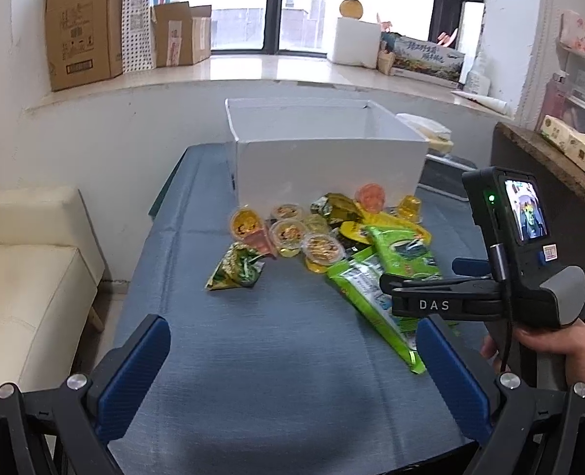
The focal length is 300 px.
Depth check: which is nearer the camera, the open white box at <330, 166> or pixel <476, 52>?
the open white box at <330, 166>
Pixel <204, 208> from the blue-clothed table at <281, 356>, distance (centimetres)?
25.1 cm
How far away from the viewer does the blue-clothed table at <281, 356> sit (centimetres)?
26.2 cm
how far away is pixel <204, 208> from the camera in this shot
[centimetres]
42.4 cm
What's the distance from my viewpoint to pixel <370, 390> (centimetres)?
23.9 cm
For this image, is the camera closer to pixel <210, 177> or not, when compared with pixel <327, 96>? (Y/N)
Y
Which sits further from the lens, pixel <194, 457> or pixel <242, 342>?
pixel <242, 342>
